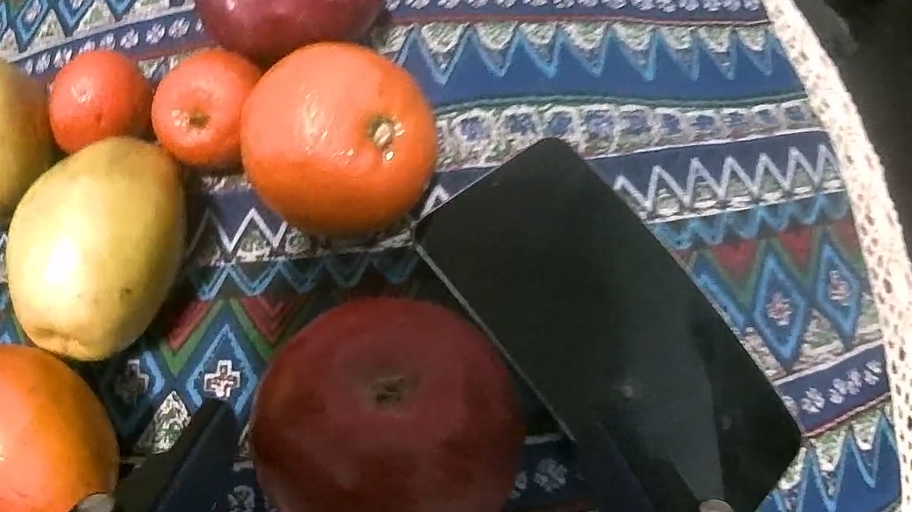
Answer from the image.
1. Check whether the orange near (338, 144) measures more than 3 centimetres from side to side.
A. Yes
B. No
A
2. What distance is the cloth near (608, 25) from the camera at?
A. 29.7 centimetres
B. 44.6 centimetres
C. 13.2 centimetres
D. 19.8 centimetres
D
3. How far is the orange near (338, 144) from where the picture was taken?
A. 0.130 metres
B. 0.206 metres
A
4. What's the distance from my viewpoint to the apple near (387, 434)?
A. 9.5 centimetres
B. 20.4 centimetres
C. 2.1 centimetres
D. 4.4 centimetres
A
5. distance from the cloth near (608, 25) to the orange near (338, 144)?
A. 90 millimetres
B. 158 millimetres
B
